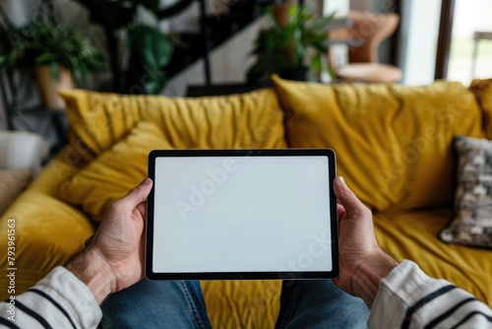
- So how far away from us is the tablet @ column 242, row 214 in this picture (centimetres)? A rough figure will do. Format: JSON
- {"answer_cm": 78}
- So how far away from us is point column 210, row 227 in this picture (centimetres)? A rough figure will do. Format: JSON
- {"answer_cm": 78}
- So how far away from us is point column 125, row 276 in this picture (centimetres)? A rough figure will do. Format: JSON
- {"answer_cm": 78}
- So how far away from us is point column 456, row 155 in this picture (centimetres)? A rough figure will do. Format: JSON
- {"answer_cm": 116}
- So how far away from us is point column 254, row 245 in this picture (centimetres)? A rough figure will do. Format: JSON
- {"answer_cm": 77}
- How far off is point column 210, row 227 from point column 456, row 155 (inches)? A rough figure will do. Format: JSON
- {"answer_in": 24}
